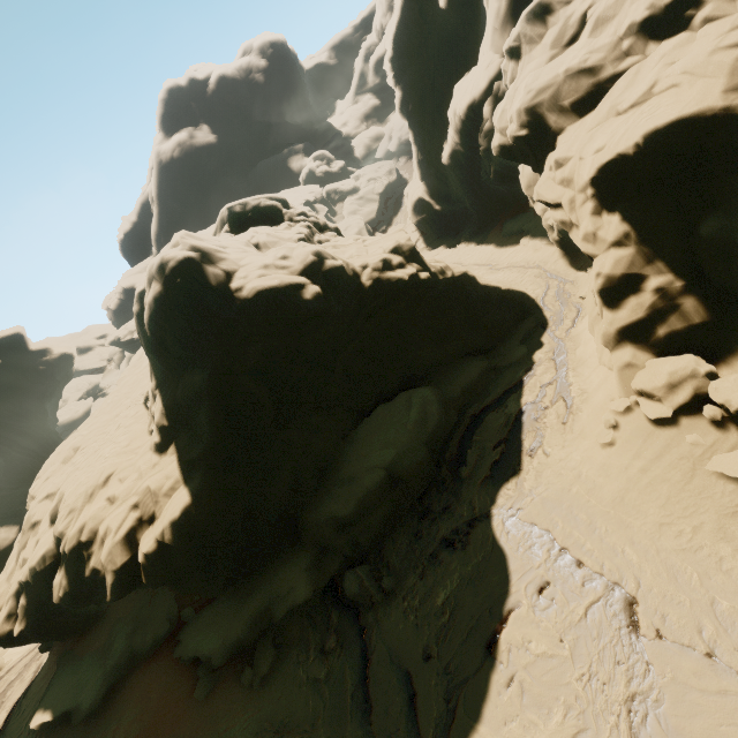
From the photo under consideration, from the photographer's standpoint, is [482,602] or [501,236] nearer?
[482,602]

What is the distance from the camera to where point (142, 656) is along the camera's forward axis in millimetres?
13016

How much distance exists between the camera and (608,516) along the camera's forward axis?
9.48 metres

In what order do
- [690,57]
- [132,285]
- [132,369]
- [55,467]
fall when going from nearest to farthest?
[690,57] → [55,467] → [132,369] → [132,285]

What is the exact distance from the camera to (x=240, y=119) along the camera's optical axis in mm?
79938

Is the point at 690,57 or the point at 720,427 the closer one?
the point at 720,427

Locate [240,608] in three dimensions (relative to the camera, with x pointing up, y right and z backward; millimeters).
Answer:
(-7862, -4225, -12125)

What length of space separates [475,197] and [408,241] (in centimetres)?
2083

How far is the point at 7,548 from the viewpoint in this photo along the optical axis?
29.0 m

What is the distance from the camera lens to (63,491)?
49.9 feet

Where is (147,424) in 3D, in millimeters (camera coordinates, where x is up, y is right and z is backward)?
(-2333, -9258, -15391)

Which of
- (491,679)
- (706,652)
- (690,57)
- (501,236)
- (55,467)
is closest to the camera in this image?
(706,652)

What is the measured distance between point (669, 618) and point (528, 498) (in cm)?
400

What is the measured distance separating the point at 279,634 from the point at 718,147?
59.5 ft

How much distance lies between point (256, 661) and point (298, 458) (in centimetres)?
614

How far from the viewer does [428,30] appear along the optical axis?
31.3m

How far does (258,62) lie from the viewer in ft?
257

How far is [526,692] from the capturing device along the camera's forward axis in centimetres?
768

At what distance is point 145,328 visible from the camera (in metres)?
12.2

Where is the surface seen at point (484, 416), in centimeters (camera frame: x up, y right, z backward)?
(-189, 459, -1460)

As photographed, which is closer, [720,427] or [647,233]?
[720,427]

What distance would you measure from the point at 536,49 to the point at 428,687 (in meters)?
21.6

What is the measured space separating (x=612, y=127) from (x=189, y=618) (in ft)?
68.8
